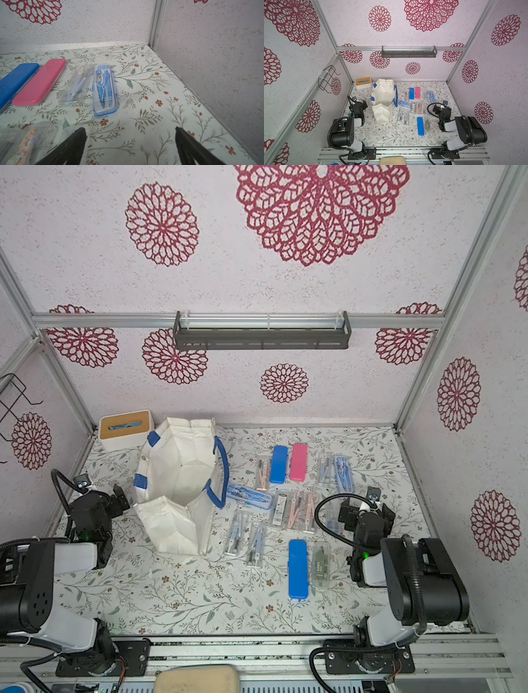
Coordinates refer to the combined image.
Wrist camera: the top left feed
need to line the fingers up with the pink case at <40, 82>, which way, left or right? Relative to the gripper, the pink case at <40, 82> is on the left.
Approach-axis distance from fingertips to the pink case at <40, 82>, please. In the gripper's forward direction, the gap from the tips to the pink case at <40, 82> measures 136 mm.
